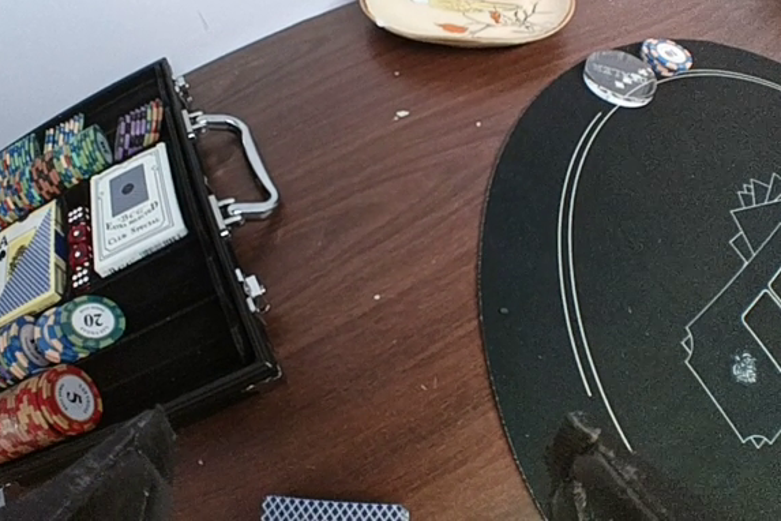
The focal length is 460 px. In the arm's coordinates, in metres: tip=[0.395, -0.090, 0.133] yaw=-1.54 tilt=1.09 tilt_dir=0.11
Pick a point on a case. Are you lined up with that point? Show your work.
Case: at (195, 351)
Going straight down, the gripper lands at: (400, 480)
Offset right in the picture ≈ -0.109 m
Offset up in the picture ≈ 0.065 m
Picture right, in the arm's axes = (cos(yaw), sin(yaw)) = (cos(-1.54), sin(-1.54)) = (0.031, -1.000)
Picture up, in the arm's axes = (-sin(yaw), cos(yaw)) = (1.000, 0.031)
Move = offset right × picture right + offset up × picture up = -0.109 × (0.031, -1.000) + 0.065 × (1.000, 0.031) = (0.062, 0.111) m
Target = tip + move = (0.395, -0.090) + (0.062, 0.111) = (0.457, 0.021) m
Distance to move = √(0.062² + 0.111²) = 0.127 m
Lined up (within 0.02 m)? 0.127 ≥ 0.02, so no
